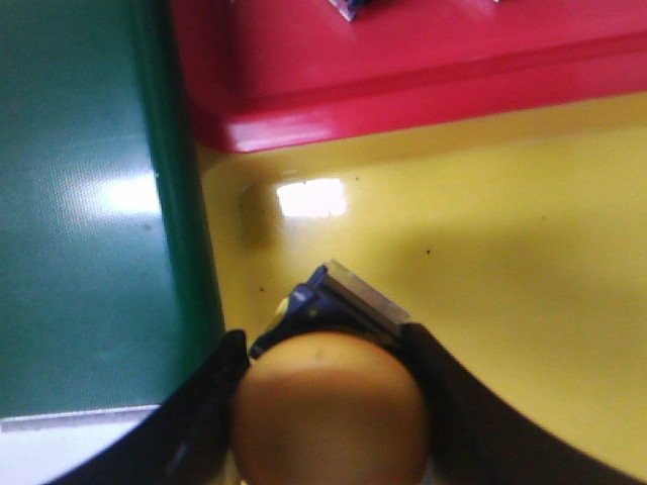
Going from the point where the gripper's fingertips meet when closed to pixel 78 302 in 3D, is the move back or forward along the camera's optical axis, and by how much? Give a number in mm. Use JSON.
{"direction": "forward", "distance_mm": 48}

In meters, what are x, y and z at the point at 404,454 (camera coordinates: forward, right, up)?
(0.084, 0.014, -0.038)

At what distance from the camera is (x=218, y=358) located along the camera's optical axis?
0.320ft

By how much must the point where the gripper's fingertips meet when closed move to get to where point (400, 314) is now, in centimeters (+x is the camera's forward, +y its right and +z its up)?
(0.6, 1.7, 1.1)

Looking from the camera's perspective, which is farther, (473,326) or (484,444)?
(473,326)

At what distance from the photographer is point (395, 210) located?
21.6 centimetres

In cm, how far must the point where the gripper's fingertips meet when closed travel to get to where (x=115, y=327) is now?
8.4

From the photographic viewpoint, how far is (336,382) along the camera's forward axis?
3.34 inches

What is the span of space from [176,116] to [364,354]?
4.22 inches

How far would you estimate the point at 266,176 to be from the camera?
218 millimetres

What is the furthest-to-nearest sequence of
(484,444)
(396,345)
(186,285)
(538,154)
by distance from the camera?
(538,154) → (186,285) → (396,345) → (484,444)

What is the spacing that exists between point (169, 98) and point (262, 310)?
10.8 cm

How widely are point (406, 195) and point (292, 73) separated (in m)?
0.072

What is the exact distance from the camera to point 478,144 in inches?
8.06

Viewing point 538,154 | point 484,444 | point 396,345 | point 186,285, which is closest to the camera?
point 484,444

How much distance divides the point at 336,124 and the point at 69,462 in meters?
0.217

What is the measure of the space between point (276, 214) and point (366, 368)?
143 millimetres

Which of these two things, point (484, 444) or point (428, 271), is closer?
point (484, 444)

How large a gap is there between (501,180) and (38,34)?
0.577 ft

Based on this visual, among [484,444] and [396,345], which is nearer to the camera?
[484,444]

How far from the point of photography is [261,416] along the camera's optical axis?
8.5cm

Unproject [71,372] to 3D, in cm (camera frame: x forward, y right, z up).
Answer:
(16.7, -8.3, -4.7)

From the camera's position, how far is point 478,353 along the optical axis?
219mm

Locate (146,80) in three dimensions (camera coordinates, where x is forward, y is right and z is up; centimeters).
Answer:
(15.3, -5.3, 4.6)

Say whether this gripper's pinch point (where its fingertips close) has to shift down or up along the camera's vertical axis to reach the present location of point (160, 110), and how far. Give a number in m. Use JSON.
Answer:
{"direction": "up", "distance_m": 0.069}

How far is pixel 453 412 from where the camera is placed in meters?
0.078

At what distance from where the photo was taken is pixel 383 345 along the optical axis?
0.105 metres
